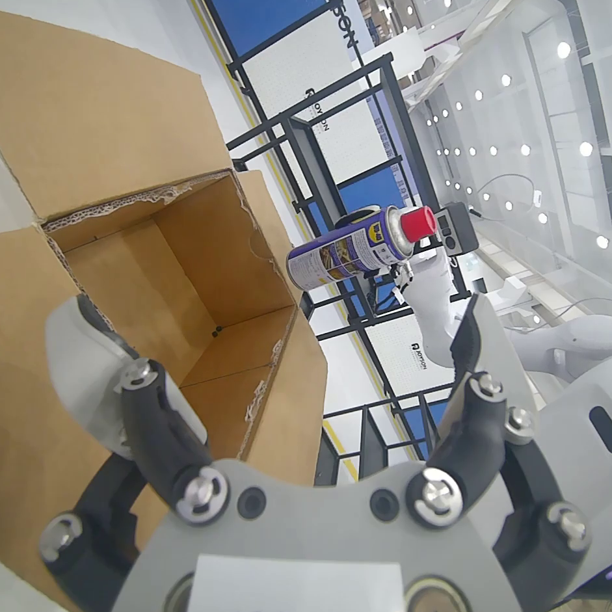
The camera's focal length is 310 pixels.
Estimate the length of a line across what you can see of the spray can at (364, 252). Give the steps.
Physical size ≈ 6.4 cm
Edge pixels: (351, 224), (373, 271)
Apparent size = √((373 - 351)² + (271 - 224)²) = 52 px
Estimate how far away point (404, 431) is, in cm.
371.5
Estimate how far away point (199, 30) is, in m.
2.54
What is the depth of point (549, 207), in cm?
481.9
